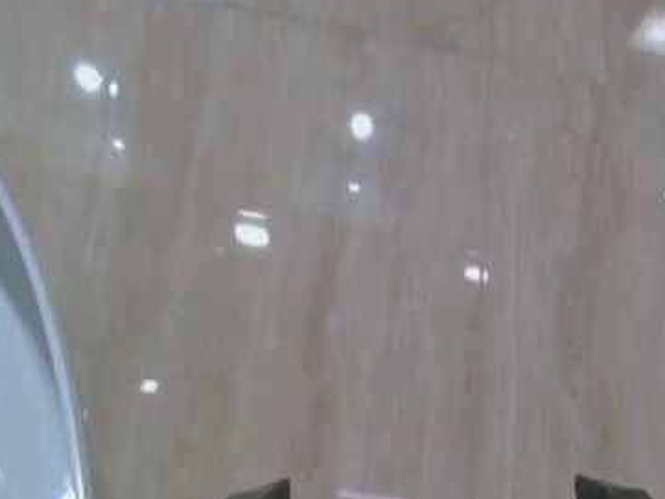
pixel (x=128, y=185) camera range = 495 mm
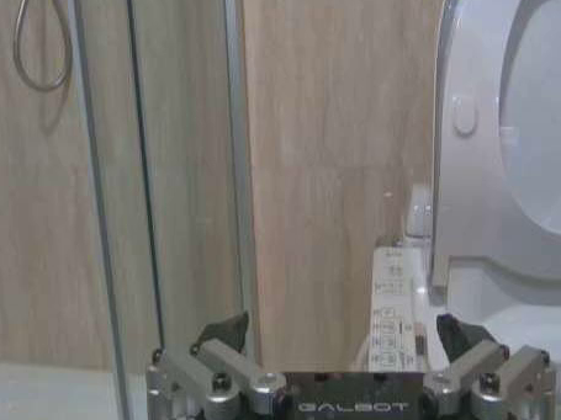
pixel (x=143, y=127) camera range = 666 mm
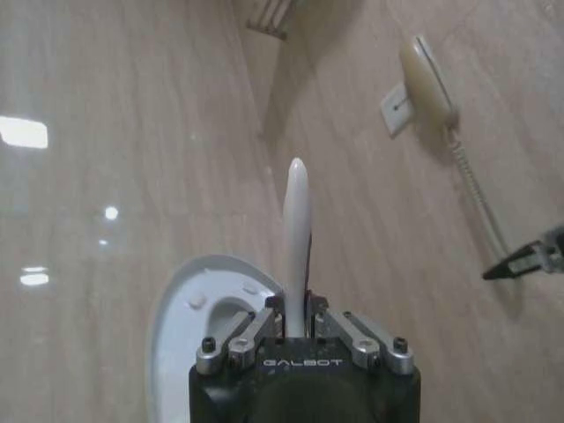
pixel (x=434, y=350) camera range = 775 mm
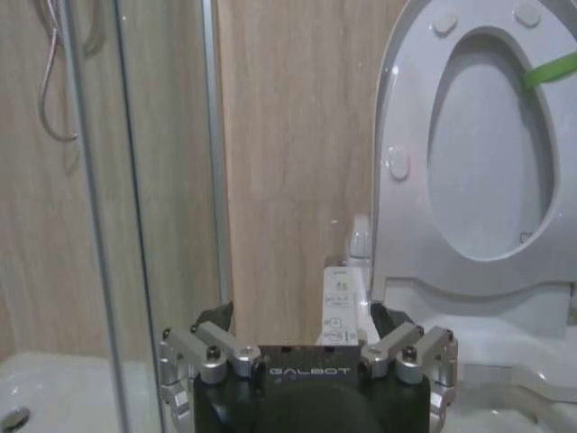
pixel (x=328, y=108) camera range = 877 mm
